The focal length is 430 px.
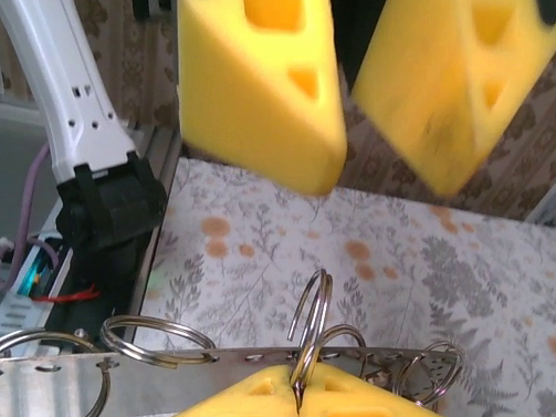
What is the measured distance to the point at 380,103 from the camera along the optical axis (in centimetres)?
11.2

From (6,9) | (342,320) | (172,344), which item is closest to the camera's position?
(6,9)

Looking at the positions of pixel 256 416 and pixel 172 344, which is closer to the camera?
pixel 256 416

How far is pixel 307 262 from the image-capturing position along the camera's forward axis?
1.875 ft

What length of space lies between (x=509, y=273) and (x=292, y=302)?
37.5 centimetres

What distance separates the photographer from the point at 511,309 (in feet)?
1.963

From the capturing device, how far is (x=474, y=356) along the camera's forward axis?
51.7 cm

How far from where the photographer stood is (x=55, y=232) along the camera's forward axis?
50.8 centimetres

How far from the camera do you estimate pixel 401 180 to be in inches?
31.91

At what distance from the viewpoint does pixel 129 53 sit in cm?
64.3

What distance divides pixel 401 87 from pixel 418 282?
536mm

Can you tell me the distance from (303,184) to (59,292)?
1.455 feet

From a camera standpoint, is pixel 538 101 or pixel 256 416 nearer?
pixel 256 416

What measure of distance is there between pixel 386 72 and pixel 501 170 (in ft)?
2.614

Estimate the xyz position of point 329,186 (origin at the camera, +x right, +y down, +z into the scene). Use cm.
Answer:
(0.9, -0.4, 7.6)

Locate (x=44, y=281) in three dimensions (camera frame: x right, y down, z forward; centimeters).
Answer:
(-24.6, 7.7, 45.8)

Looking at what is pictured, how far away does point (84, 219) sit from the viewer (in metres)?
0.375

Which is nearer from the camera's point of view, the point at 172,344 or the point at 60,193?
the point at 60,193

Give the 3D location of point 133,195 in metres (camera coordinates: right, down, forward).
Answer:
(-0.130, -0.012, 0.391)

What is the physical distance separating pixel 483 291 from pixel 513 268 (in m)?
0.102

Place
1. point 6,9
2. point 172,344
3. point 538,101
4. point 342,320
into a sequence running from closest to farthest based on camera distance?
point 6,9 < point 172,344 < point 342,320 < point 538,101

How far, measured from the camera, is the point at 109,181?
1.260 feet

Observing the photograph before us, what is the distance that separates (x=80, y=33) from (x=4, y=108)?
0.358 metres
